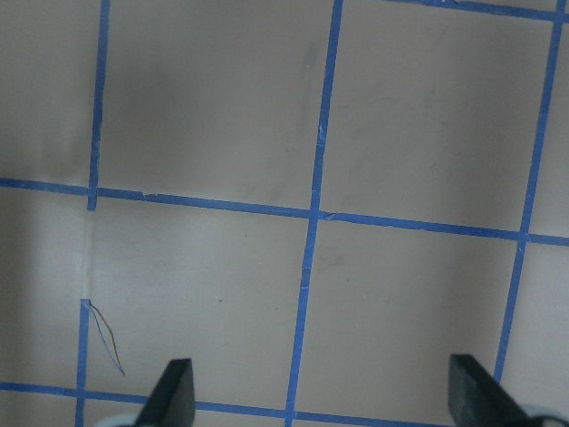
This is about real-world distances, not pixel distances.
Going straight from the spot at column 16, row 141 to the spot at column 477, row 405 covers five hundred three millimetres.
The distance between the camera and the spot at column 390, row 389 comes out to four hundred ninety-four millimetres.
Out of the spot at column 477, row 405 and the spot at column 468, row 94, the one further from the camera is the spot at column 468, row 94.
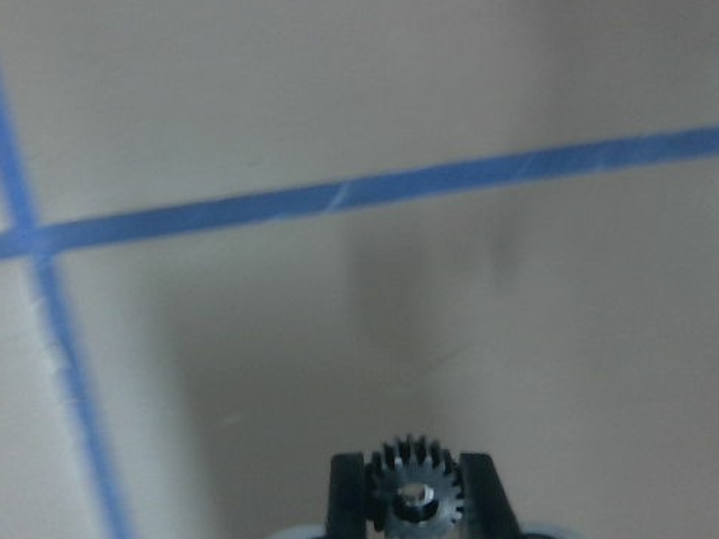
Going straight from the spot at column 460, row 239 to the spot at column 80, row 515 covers one hundred seventy millimetres.
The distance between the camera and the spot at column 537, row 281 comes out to two hundred thirty-one millimetres.
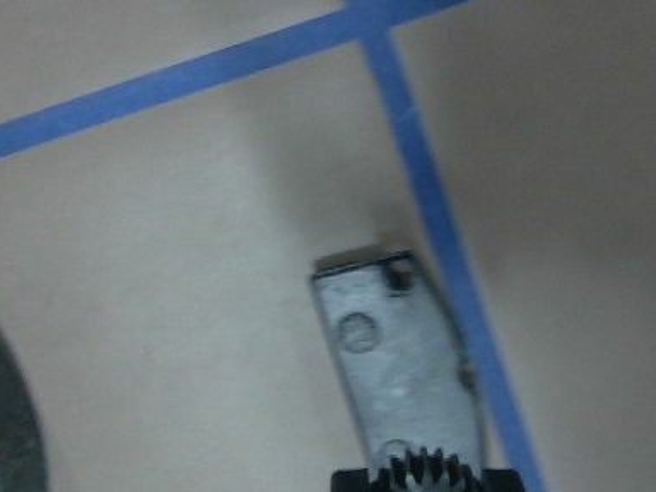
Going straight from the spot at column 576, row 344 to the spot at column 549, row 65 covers ninety-one millimetres.
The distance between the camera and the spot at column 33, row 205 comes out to two hundred sixty-three millimetres.
